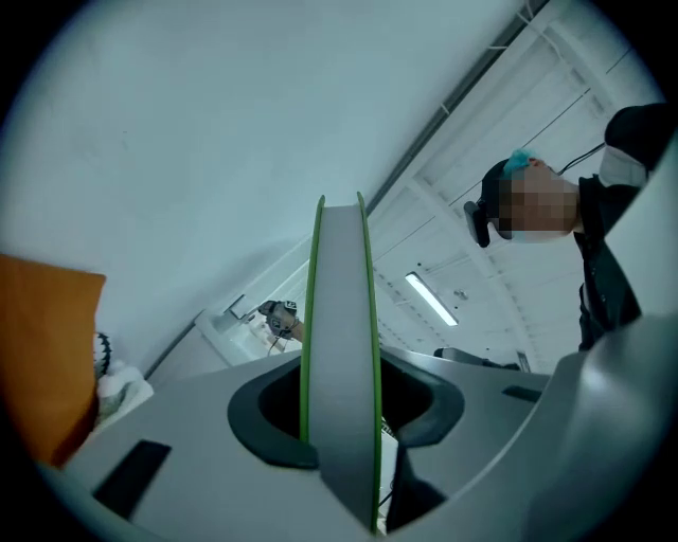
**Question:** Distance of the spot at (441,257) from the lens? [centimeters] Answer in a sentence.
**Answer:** From the viewpoint of this photo, the spot at (441,257) is 198.6 cm away.

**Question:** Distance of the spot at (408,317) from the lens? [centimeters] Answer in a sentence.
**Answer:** From the viewpoint of this photo, the spot at (408,317) is 313.6 cm away.

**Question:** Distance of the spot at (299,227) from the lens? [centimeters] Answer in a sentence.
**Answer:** From the viewpoint of this photo, the spot at (299,227) is 83.2 cm away.

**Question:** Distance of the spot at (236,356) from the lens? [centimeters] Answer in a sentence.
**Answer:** From the viewpoint of this photo, the spot at (236,356) is 57.8 cm away.

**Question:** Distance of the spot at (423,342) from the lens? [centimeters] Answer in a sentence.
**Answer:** From the viewpoint of this photo, the spot at (423,342) is 382.3 cm away.

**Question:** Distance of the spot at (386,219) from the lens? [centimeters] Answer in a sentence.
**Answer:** From the viewpoint of this photo, the spot at (386,219) is 219.7 cm away.

